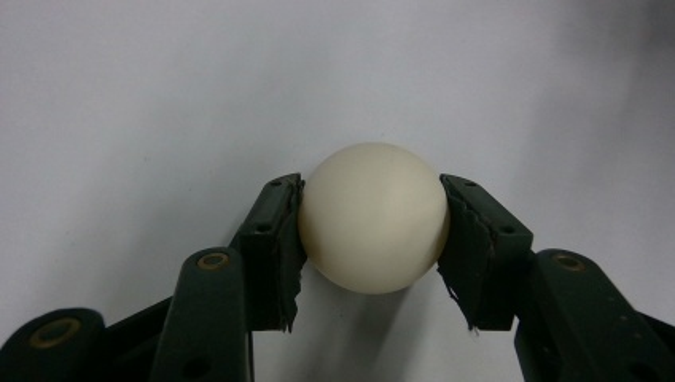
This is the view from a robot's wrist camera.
In the real world, how wide is the ball? Answer: About 35 mm.
From where this photo was taken, how far away is the ball? Answer: About 69 mm.
